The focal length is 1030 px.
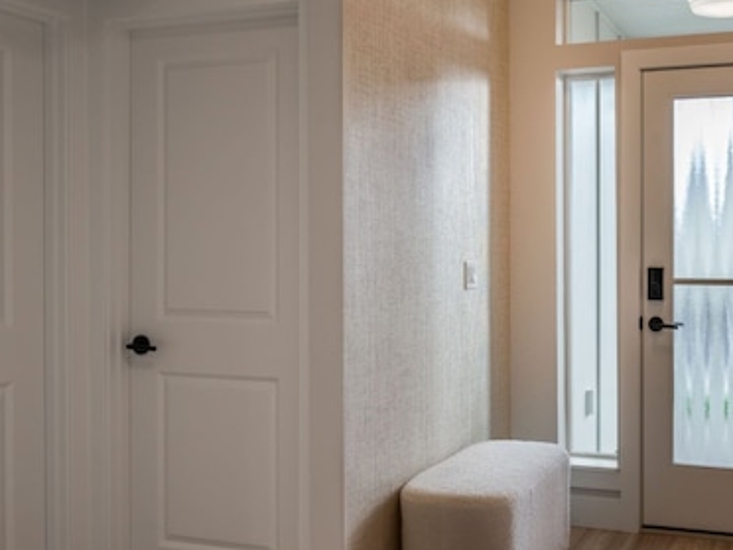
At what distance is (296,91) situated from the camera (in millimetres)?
3206

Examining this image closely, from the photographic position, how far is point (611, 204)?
4381mm

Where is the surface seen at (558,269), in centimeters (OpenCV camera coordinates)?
(83, -3, 441)

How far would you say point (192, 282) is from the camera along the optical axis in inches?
133

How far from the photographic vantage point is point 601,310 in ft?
14.6

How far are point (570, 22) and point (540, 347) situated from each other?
141cm

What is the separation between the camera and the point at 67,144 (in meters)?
3.31

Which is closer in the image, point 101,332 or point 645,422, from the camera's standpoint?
point 101,332

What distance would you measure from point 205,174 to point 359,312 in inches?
28.9

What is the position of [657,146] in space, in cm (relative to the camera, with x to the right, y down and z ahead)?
(119, -52, 416)

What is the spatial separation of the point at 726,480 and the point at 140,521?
7.46 feet

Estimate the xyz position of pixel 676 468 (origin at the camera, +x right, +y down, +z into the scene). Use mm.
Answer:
(1263, 785, 4166)

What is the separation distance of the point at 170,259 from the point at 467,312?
3.90 ft

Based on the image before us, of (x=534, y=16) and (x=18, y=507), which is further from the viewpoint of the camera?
(x=534, y=16)

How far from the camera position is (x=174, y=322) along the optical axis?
3395mm

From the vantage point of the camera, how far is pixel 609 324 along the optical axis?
14.6 ft

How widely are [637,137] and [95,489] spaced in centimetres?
250

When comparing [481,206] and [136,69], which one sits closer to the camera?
[136,69]

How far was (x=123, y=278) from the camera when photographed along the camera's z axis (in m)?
3.43

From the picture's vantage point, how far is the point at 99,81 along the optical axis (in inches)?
132

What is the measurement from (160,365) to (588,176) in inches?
81.2
